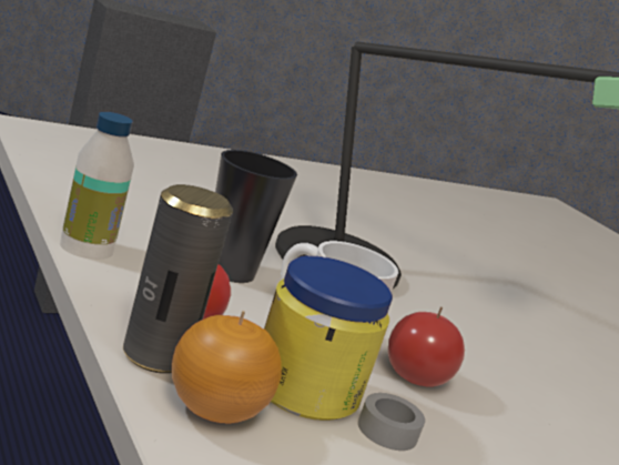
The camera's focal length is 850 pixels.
Tell which is farther away: the can located at column 175, row 273 or the bottle located at column 99, row 190. -> The bottle
From the camera's point of view, how much farther is the spot at column 312, row 242 than the spot at column 122, row 396 in millimeters? No need to be exact. -> 352mm
Now determine: the jar located at column 326, row 335 or the spot at column 207, row 182, which is farther from the camera? -> The spot at column 207, row 182
The spot at column 436, row 400 is how far from the camera in millimeters? No need to be exact. -> 718mm
